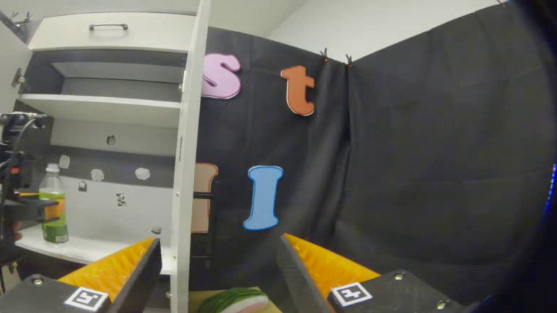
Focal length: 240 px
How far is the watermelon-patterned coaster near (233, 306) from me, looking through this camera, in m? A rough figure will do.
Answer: Depth: 0.61 m.
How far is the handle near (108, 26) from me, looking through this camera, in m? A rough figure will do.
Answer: Depth: 0.42 m.
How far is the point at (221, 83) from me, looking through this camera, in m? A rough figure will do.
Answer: Depth: 0.93 m.
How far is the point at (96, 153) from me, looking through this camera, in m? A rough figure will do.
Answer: Depth: 0.61 m.
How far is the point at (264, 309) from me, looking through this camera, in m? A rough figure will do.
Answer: Depth: 0.70 m.
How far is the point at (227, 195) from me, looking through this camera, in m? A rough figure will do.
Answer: Depth: 0.90 m.
